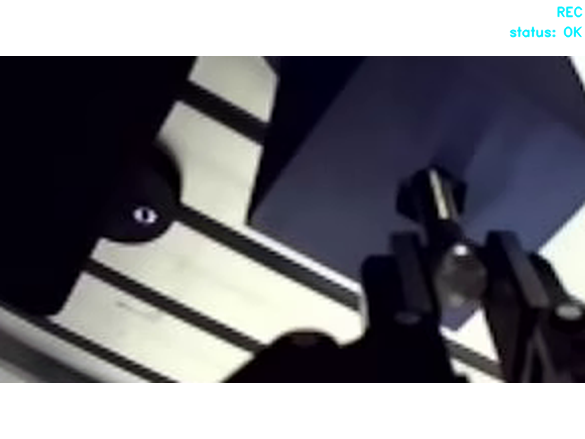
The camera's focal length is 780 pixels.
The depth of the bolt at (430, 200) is 19.2 cm.
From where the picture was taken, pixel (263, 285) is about 32.5 cm away.
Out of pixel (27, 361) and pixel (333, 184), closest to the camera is pixel (333, 184).
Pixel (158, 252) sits 32.0 cm from the camera.
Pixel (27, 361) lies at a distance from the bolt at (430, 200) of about 25.3 cm.
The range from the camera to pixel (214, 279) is 32.6 cm.
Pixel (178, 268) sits 32.5 cm from the camera.
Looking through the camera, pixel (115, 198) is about 29.2 cm away.
